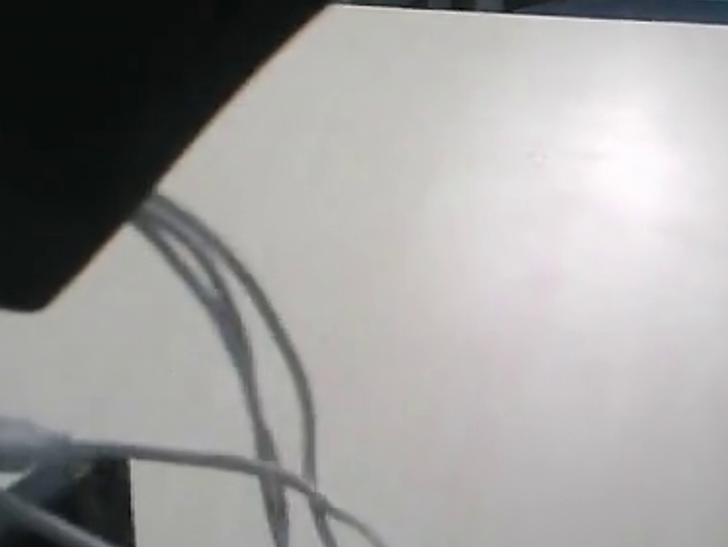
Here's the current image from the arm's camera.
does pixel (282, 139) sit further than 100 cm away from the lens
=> no
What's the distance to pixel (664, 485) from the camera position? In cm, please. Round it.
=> 41 cm
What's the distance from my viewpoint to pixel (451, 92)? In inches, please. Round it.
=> 27 in
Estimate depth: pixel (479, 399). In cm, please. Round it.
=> 46 cm
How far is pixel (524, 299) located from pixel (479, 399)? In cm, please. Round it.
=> 8 cm
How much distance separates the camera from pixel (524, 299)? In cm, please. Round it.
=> 51 cm
